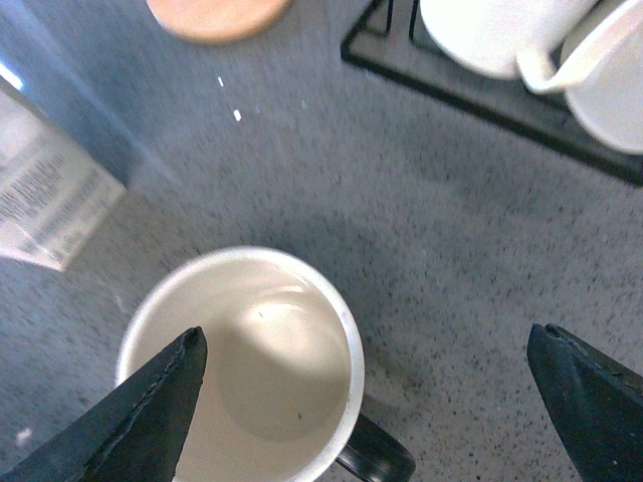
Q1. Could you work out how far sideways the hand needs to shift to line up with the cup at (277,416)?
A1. Left 3.3 centimetres.

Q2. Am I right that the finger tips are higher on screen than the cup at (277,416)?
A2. Yes.

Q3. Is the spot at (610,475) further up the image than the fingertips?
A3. No.

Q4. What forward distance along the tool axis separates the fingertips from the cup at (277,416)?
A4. 7.1 centimetres.

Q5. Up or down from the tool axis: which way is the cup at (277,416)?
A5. Down.

